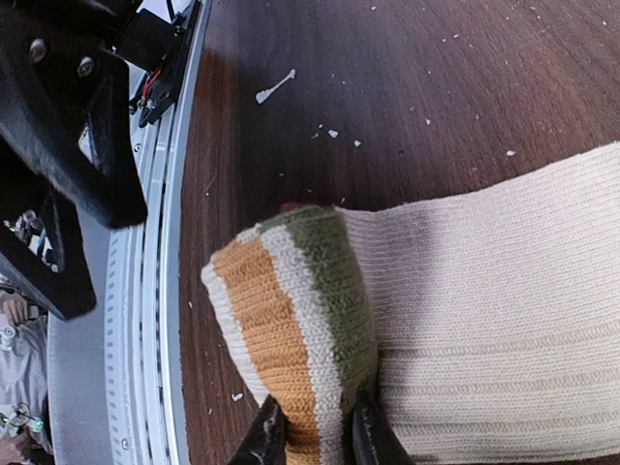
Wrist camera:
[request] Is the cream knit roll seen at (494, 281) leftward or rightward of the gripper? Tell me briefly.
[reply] Right.
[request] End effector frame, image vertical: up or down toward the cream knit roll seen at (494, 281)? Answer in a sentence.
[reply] It's up.
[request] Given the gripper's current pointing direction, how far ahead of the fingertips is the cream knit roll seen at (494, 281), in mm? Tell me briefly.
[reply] 9 mm along the approach axis.
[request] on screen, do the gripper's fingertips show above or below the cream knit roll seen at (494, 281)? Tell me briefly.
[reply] The gripper's fingertips appear below the cream knit roll seen at (494, 281) in the shot.
